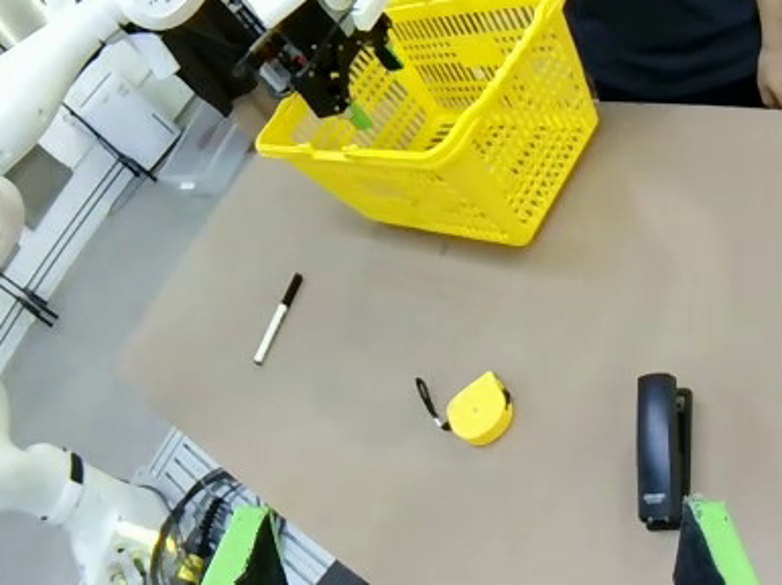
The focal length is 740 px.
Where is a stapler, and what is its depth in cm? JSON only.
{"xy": [665, 403], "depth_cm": 53.8}
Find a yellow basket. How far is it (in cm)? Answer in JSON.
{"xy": [484, 124], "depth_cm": 65.9}
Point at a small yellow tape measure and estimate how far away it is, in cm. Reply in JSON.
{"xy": [480, 413], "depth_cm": 66.8}
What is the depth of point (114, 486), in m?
1.027
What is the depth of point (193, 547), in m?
0.989
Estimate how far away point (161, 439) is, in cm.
258.2
